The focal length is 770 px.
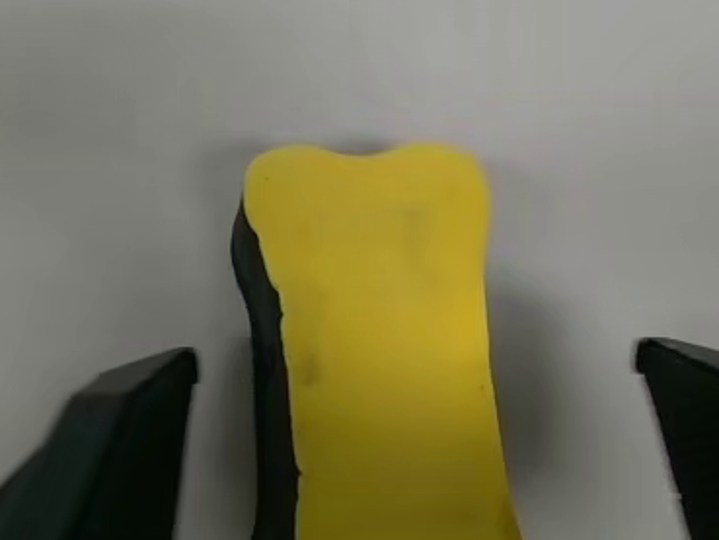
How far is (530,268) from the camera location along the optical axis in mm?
132

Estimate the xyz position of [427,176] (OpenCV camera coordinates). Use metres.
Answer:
(0.010, -0.014, 0.114)

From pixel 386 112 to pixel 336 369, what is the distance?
53 mm

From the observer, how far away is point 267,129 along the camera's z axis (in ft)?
0.43

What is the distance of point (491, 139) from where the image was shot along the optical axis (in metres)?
0.14

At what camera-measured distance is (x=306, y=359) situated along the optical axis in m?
0.10

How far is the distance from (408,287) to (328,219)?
15 mm

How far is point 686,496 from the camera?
0.09m

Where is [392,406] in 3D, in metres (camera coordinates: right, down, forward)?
(0.004, 0.018, 0.103)

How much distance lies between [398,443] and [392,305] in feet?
0.06

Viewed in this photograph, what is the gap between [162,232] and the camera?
0.12 metres

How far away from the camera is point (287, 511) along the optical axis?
100 millimetres

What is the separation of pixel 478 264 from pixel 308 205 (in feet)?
0.09

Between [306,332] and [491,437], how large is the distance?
0.096ft

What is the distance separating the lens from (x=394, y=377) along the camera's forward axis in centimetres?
10.4

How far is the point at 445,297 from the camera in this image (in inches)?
4.30

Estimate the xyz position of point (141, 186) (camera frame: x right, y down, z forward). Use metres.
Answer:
(-0.035, -0.013, 0.124)
